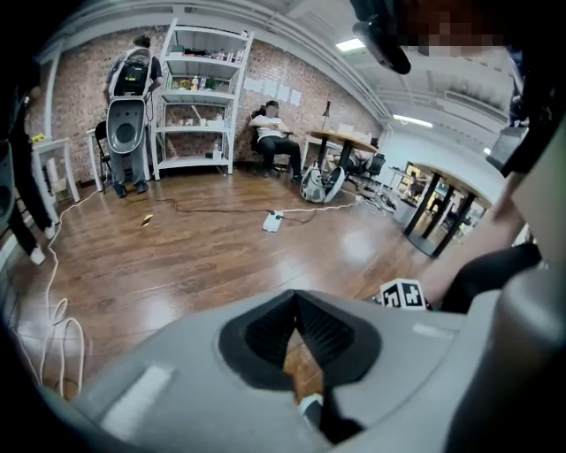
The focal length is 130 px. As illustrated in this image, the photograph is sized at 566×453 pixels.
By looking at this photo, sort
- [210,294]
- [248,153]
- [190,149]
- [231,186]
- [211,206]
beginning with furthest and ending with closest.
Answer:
[248,153] > [190,149] > [231,186] > [211,206] > [210,294]

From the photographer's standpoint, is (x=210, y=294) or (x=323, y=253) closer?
(x=210, y=294)

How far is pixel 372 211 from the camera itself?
153.4 centimetres

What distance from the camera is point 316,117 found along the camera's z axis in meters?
2.348

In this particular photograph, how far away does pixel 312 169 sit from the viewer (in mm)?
1189

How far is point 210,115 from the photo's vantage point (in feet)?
4.671

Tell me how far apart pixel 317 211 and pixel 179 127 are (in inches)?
67.00

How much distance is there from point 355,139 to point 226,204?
1.320m

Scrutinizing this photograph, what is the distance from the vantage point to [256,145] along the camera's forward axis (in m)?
1.691

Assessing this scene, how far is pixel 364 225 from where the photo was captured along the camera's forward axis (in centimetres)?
112.7

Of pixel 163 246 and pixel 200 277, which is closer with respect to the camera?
pixel 200 277

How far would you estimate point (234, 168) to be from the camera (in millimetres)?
1907

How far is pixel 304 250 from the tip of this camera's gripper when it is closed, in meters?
0.600

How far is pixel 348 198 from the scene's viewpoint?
1.718 m

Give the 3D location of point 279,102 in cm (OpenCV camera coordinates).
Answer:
(-13.1, -212.8, 183.1)

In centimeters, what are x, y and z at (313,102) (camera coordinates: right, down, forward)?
(52.4, -248.4, 211.3)

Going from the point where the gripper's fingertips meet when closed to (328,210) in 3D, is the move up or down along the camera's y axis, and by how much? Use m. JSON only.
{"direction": "up", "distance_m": 0.194}

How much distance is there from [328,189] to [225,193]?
37.86 inches

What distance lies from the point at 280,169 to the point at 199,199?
182.5 cm

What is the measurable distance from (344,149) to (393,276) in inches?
52.98

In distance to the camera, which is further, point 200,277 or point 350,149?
point 350,149

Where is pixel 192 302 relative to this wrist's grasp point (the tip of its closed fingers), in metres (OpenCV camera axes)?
(-0.328, 0.207, 0.247)

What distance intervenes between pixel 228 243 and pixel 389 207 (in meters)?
2.052

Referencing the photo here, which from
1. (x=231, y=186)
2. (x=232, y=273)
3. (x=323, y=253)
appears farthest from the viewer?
(x=231, y=186)

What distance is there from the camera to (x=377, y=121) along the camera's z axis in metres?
3.486

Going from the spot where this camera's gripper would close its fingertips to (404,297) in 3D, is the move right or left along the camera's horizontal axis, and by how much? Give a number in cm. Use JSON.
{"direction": "right", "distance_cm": 20.5}

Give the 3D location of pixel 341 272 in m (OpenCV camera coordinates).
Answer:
(0.268, 0.233, 0.616)
